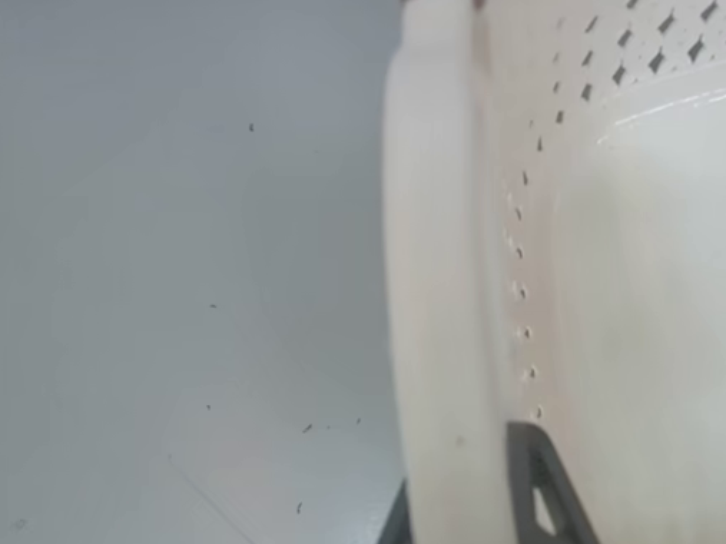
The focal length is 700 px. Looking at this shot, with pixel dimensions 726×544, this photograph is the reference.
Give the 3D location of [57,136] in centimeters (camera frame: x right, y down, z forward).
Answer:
(-9.2, -4.1, 23.6)

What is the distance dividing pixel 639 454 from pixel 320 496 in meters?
0.101

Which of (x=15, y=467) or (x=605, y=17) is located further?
(x=15, y=467)

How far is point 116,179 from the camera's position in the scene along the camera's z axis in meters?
0.233

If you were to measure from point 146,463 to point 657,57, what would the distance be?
0.195m

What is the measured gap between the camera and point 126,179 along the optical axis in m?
0.232

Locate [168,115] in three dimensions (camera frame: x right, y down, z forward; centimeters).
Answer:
(-5.8, -4.7, 23.2)

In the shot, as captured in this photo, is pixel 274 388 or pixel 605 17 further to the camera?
pixel 274 388

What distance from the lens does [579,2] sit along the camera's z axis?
15.4 cm

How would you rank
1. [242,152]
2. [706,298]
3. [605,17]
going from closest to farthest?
[605,17] → [706,298] → [242,152]

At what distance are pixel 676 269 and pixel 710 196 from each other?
0.083 feet

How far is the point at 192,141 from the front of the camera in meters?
0.230

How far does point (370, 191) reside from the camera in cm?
22.2

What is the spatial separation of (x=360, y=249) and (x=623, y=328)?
8.5 cm

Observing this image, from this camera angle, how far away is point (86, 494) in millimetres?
227

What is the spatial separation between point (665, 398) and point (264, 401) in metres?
0.125

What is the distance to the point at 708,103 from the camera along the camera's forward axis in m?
0.203

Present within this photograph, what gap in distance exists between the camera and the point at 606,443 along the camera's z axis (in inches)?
7.90

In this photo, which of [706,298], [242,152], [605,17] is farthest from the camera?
[242,152]

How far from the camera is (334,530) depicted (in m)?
0.215

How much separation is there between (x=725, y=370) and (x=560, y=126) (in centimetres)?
9.1

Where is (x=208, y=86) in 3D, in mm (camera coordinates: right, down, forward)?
(-46, -56, 230)

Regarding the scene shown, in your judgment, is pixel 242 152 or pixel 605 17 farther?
pixel 242 152
